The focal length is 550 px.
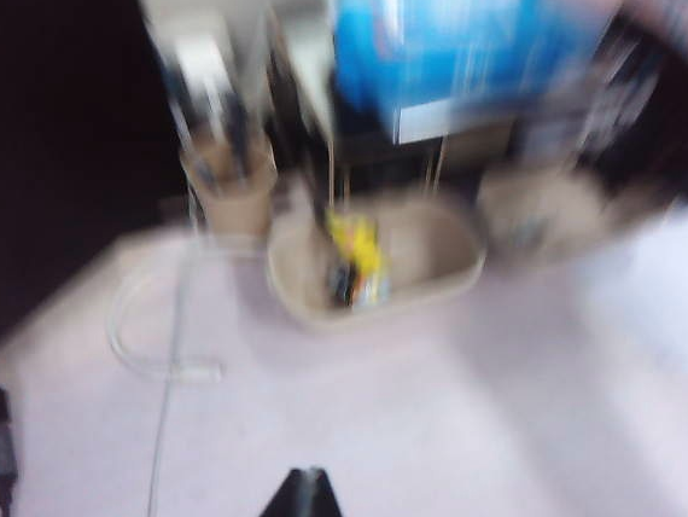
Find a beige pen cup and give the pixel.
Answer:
(227, 189)

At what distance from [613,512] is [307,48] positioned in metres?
0.476

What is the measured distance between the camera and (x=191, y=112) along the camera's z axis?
0.567 meters

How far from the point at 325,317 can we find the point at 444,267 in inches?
5.65

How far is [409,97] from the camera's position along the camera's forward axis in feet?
1.585

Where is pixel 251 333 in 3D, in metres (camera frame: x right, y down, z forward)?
(-0.080, 0.066, 0.479)

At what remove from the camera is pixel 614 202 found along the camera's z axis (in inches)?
22.41

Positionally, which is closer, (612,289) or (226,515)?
(226,515)

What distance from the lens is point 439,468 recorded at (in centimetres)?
41.1

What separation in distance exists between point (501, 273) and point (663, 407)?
17.8 centimetres

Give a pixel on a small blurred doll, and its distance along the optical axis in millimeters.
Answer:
(360, 286), 473 millimeters

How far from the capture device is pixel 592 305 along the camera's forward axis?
20.21 inches

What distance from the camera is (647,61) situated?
1.263 ft

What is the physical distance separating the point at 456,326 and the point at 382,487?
0.158 m

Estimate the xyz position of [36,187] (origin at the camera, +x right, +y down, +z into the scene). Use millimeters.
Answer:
(-203, -47, 374)

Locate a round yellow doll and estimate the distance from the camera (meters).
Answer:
(356, 238), 0.471 meters

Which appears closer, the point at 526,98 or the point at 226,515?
the point at 226,515

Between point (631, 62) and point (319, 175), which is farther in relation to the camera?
point (319, 175)

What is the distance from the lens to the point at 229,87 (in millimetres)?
563

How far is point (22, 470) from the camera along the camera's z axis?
1.317 ft

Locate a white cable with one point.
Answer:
(197,371)
